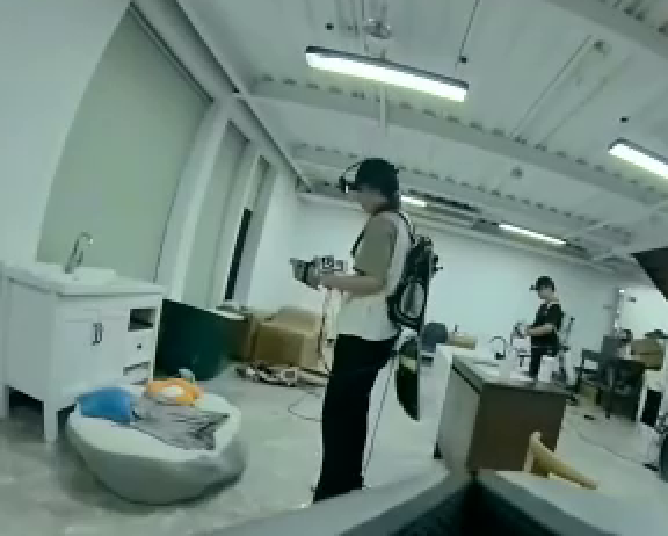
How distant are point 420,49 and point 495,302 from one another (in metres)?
3.212

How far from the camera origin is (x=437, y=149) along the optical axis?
3.930 m

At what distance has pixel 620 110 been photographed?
77.12 inches

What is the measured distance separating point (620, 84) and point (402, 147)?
8.727 ft

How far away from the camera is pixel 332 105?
11.239ft

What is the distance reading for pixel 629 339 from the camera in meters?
3.459

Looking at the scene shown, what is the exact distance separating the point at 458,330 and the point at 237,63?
12.746 feet

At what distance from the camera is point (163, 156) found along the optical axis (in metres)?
3.245

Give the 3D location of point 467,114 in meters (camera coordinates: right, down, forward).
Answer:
(1.140, -1.457, 2.986)

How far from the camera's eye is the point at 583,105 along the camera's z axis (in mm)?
2136

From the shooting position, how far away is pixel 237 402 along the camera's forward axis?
275.7 centimetres

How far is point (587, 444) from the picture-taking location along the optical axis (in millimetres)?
2391

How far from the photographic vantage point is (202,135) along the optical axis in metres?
3.605

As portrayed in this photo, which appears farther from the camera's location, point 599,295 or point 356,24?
point 599,295

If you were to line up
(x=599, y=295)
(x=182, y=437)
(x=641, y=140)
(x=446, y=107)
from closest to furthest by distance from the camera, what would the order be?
(x=182, y=437)
(x=641, y=140)
(x=446, y=107)
(x=599, y=295)

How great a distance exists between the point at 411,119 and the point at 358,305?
2.514 meters

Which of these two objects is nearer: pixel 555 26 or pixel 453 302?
pixel 555 26

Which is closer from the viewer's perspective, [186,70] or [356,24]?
[356,24]

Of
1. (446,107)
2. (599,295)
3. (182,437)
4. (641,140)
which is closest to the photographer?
(182,437)

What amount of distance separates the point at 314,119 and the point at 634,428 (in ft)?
17.596

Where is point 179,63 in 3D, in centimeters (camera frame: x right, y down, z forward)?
(-143.0, -173.2, 298.8)

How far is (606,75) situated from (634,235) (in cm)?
295.3

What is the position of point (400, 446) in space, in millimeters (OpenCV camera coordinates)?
(405, 1277, 2315)
